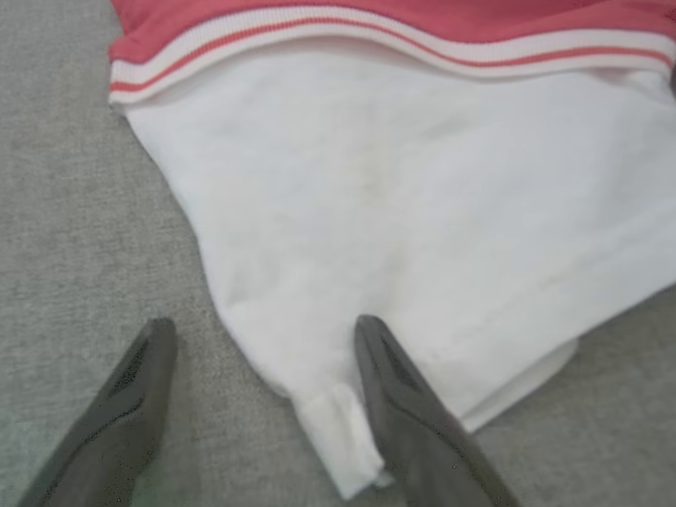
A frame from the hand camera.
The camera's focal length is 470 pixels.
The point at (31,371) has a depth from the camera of 8.9 cm.
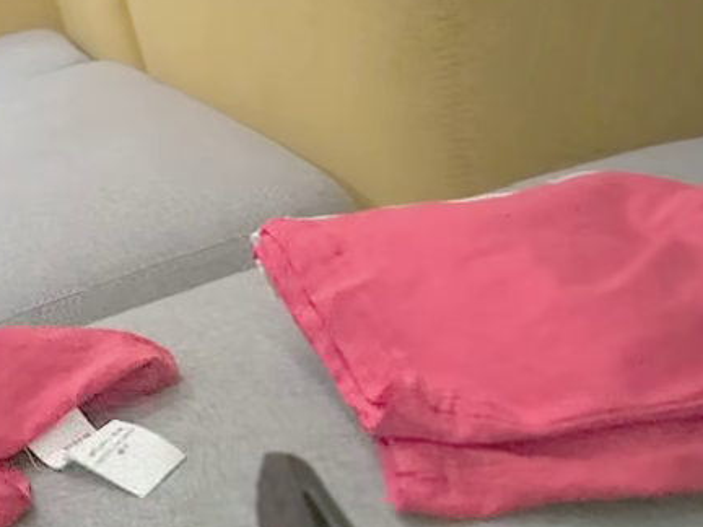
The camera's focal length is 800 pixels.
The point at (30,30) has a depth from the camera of 242.1 cm.
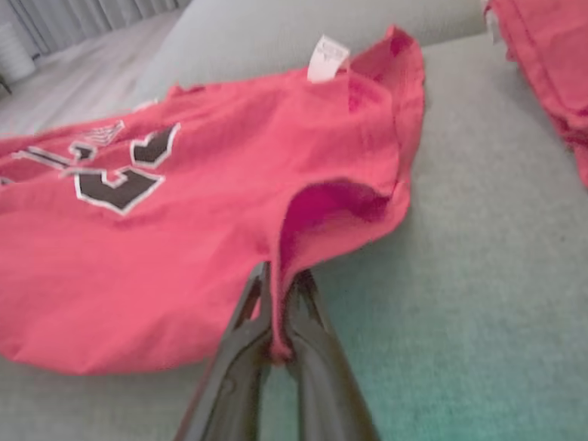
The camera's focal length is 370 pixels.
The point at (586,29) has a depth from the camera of 18.1 cm.
